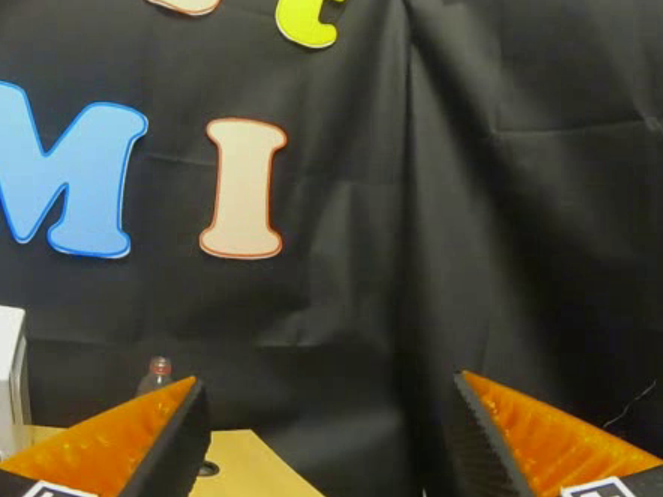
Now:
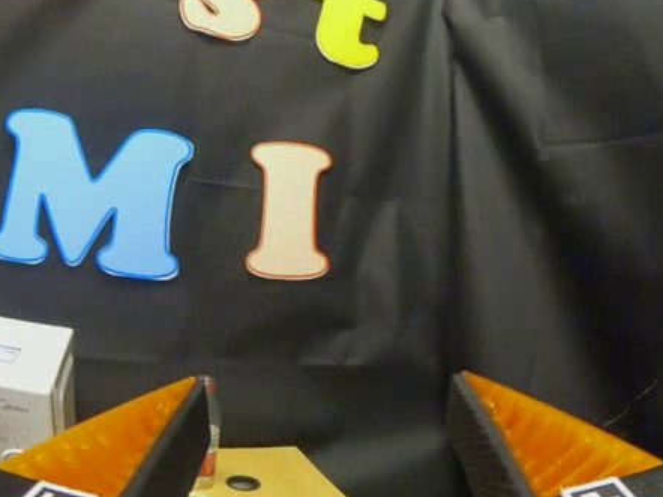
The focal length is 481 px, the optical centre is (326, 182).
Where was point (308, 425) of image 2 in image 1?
[261, 407]
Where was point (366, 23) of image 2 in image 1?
[326, 3]
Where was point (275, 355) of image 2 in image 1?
[227, 336]
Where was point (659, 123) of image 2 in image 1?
[616, 115]
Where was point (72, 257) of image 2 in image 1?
[22, 234]
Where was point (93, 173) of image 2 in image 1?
[45, 147]
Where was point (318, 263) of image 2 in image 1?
[272, 243]
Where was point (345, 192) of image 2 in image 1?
[300, 172]
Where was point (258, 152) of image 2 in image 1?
[213, 129]
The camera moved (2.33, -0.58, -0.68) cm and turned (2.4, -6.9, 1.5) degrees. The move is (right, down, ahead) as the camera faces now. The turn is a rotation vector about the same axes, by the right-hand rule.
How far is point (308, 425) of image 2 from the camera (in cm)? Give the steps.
Match in image 1: (261, 407)
Lens distortion: too large to triangulate
Depth ≈ 83.3 cm
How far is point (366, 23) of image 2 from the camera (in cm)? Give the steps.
Match in image 1: (326, 3)
Lens distortion: too large to triangulate
Depth ≈ 113.4 cm
